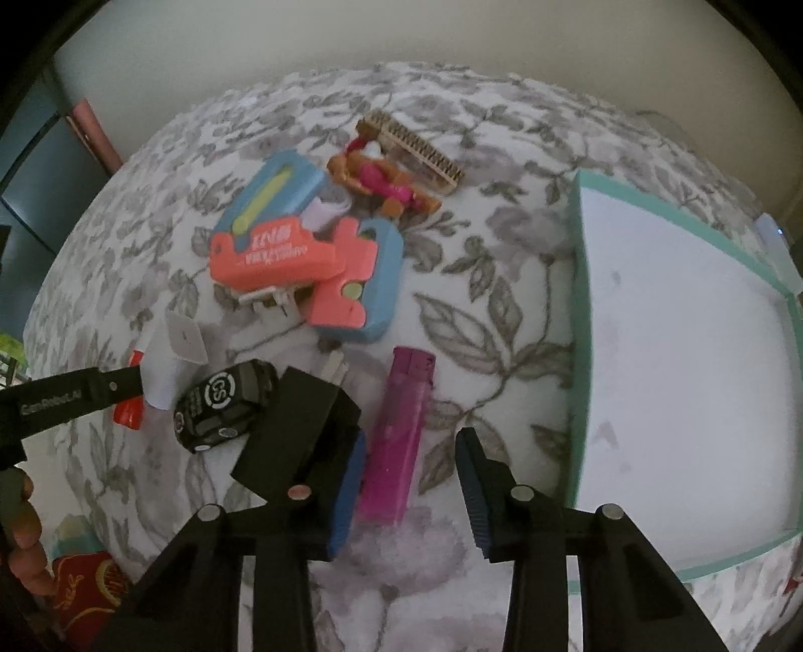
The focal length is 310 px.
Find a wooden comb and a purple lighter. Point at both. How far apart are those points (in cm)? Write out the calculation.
Wooden comb: pixel (419, 150), depth ≈ 17.1 cm
Purple lighter: pixel (399, 437), depth ≈ 12.8 cm
Offset in the image plane ≈ 16.9 cm
Depth offset = 17.1 - 12.8 = 4.3 cm
Total distance = sqrt(offset in the image plane^2 + depth offset^2) = sqrt(16.9^2 + 4.3^2) = 17.4 cm
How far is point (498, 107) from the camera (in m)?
0.238
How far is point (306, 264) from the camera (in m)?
0.128
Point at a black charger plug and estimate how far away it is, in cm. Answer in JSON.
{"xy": [296, 432], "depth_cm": 10.3}
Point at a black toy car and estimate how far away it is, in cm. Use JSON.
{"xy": [226, 404], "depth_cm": 12.1}
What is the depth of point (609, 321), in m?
0.144
